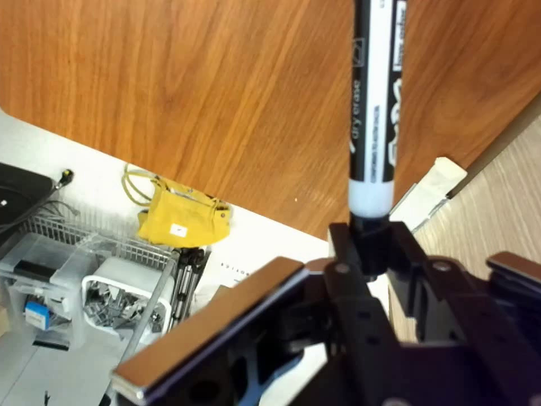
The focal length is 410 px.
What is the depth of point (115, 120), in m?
0.307
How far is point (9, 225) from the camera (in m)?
1.185
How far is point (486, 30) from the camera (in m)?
0.229
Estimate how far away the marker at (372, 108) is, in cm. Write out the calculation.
Real size ≈ 1.6 cm
Endpoints: (351, 107), (399, 110)
Apparent size = √((399 − 351)² + (110 − 107)²) = 48 px
Distance from the camera = focal length × real size ÷ apparent size = 410 × 1.6 ÷ 48 = 13.7 cm
